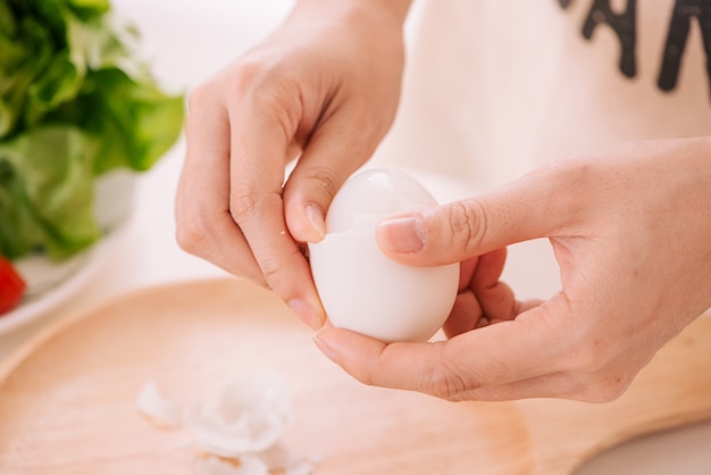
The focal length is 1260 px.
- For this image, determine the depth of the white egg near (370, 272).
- 0.386 m, roughly.
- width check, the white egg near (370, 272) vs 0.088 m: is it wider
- no
